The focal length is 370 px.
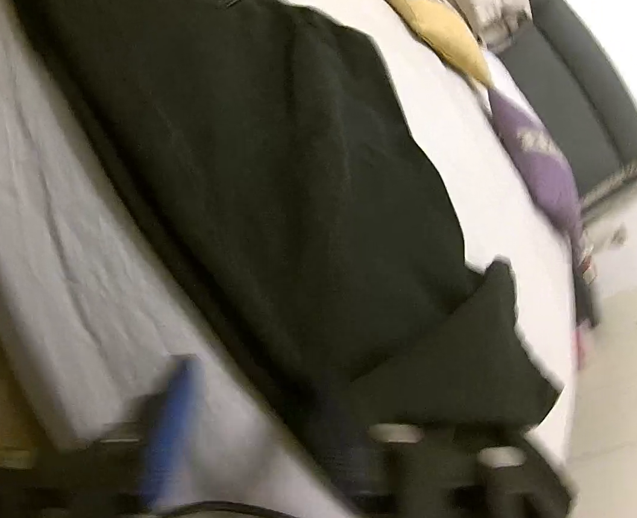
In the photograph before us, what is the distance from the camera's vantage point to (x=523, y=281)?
1.980 feet

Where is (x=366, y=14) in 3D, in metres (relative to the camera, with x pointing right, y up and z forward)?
(0.133, 0.545, 0.707)

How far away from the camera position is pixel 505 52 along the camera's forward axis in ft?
5.285

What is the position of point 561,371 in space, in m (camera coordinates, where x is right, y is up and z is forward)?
(0.524, -0.225, 0.638)

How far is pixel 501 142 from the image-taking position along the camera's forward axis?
3.199 ft

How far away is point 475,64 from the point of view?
96.0 centimetres

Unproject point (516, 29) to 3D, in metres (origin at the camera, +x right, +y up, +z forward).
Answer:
(1.125, 1.205, 1.512)

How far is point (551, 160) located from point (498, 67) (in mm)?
943

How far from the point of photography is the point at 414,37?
0.878 meters

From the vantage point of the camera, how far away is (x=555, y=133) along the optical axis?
165.3 centimetres

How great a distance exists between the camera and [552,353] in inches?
24.31

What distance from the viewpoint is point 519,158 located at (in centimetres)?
92.0

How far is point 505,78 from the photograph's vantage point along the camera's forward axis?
1531 millimetres

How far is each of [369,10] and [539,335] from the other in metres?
0.783
